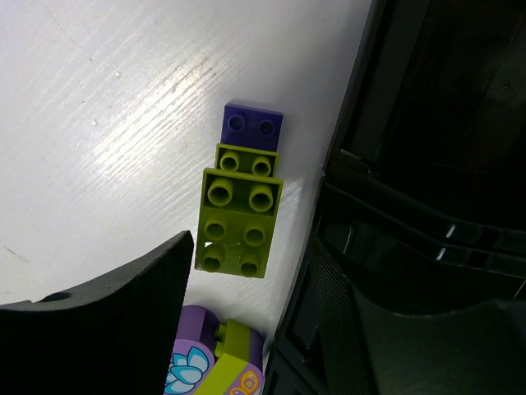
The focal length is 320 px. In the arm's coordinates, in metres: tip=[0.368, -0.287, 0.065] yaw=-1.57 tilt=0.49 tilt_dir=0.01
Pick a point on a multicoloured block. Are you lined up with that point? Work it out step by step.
Multicoloured block: at (240, 202)
Going straight down, the gripper lands at: (249, 237)
Gap right in the picture ≈ -0.003 m
Gap up in the picture ≈ 0.022 m
Picture right, in the arm's axes = (cos(yaw), sin(yaw)) = (cos(-1.57), sin(-1.57)) = (0.001, -1.000)
Picture up, in the arm's axes = (-sin(yaw), cos(yaw)) = (1.000, 0.001)
Move = gap right × picture right + gap up × picture up = -0.003 × (0.001, -1.000) + 0.022 × (1.000, 0.001) = (0.022, 0.003) m
Goal = tip + move = (0.368, -0.287) + (0.022, 0.003) = (0.390, -0.284) m
Distance to move = √(0.022² + 0.003²) = 0.022 m
Lined up (within 0.02 m)? 0.022 ≥ 0.02, so no
